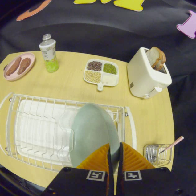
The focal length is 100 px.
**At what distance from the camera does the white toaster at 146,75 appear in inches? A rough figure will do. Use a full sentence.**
Judging by eye, the white toaster at 146,75 is 12 inches from the camera.

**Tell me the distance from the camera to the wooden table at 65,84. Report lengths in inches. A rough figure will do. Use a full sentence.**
The distance between the camera and the wooden table at 65,84 comes out to 16 inches.

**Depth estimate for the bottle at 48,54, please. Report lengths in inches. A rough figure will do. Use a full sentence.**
Seen from the camera, the bottle at 48,54 lies at a depth of 12 inches.

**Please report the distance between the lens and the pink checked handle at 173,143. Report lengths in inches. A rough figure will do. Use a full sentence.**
The range from the camera to the pink checked handle at 173,143 is 9 inches.

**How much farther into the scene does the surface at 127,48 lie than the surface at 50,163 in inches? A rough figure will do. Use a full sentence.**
The surface at 127,48 sits deeper in the scene than the surface at 50,163, by 11 inches.

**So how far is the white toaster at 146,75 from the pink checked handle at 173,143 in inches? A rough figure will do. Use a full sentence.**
The distance of the white toaster at 146,75 from the pink checked handle at 173,143 is about 12 inches.

